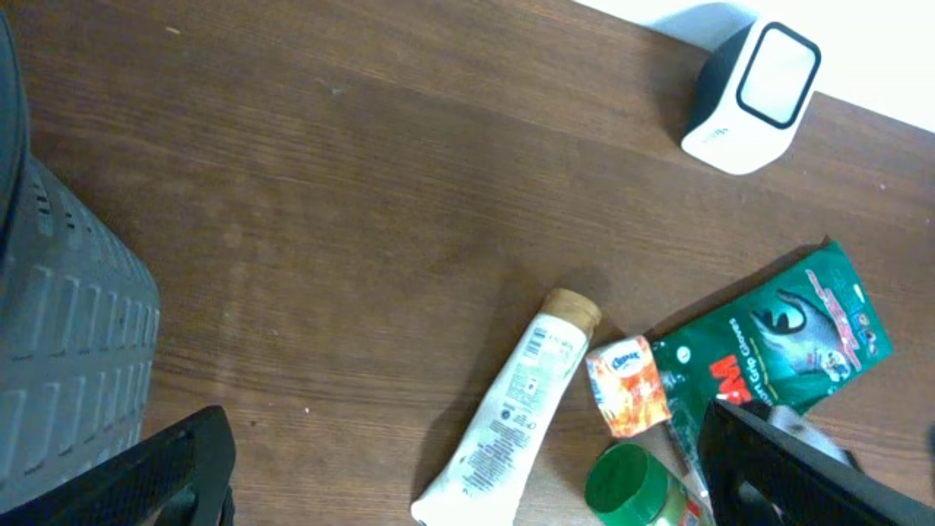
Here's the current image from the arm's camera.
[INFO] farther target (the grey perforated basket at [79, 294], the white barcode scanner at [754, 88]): white barcode scanner
